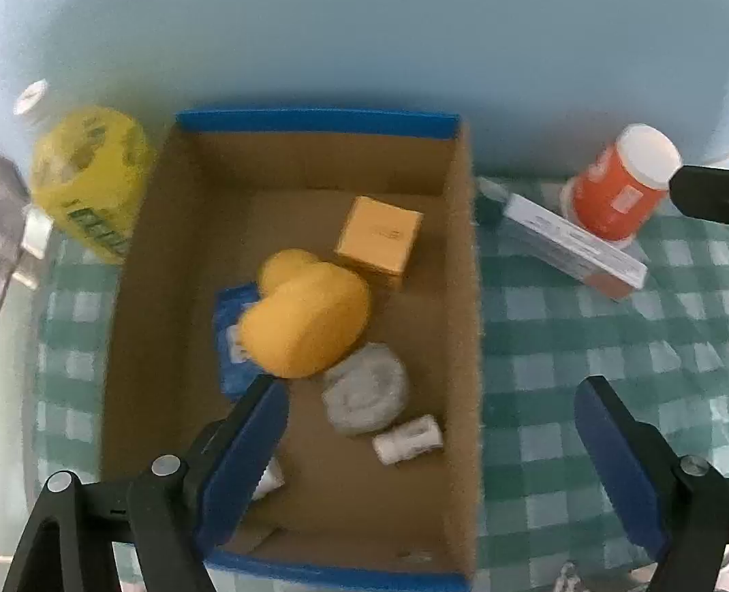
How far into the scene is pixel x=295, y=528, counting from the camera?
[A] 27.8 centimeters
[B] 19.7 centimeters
[A] 27.8 centimeters
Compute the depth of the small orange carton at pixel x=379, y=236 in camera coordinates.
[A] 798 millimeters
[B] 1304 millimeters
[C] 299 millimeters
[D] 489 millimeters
[C] 299 millimeters
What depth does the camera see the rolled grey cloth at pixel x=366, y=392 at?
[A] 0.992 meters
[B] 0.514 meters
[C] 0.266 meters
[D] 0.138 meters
[C] 0.266 meters
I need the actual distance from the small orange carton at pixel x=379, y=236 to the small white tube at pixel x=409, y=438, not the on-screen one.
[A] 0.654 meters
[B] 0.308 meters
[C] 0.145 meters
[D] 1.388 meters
[C] 0.145 meters
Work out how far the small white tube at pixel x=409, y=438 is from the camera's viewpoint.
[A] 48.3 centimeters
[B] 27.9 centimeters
[B] 27.9 centimeters
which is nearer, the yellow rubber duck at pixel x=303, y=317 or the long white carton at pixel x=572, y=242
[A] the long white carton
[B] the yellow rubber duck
[B] the yellow rubber duck
